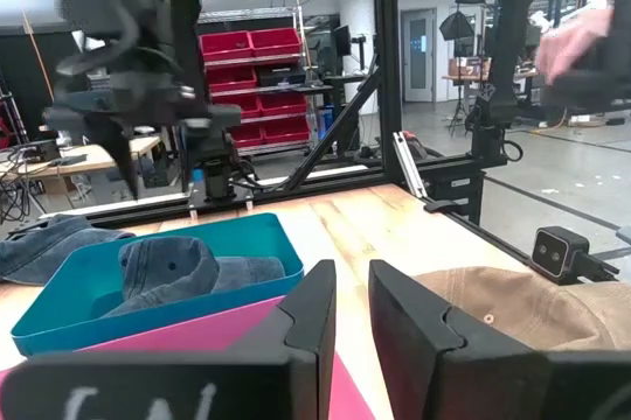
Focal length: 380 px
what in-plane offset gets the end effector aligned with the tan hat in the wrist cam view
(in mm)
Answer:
217 millimetres right and 118 millimetres down
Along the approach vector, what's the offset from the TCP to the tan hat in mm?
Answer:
150 millimetres
